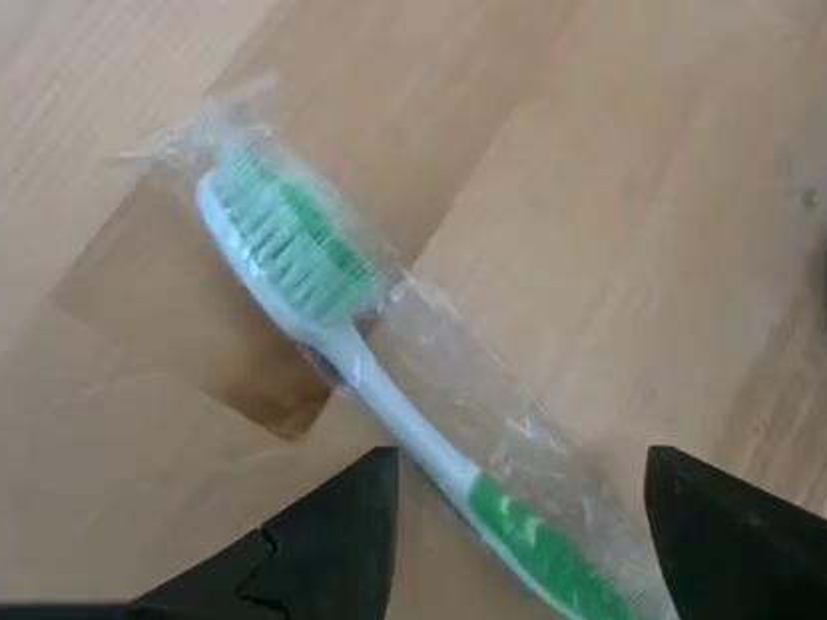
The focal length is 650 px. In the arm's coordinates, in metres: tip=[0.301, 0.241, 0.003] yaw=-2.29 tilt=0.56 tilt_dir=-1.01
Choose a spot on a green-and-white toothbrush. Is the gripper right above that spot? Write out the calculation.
Green-and-white toothbrush: at (417, 427)
Spot straight below the gripper: (513, 471)
Error right in the image ≈ -0.017 m
Error up in the image ≈ 0.007 m
Image right, in the arm's axes = (cos(yaw), sin(yaw)) = (cos(-2.29), sin(-2.29)) = (-0.659, -0.752)
Image up, in the arm's axes = (-sin(yaw), cos(yaw)) = (0.752, -0.659)
Move = error right × image right + error up × image up = -0.017 × (-0.659, -0.752) + 0.007 × (0.752, -0.659) = (0.016, 0.008) m
Target = tip + move = (0.301, 0.241) + (0.016, 0.008) = (0.317, 0.249) m
Length of the move = √(0.016² + 0.008²) = 0.018 m
Lined up (within 0.02 m)? 0.018 < 0.02, so yes
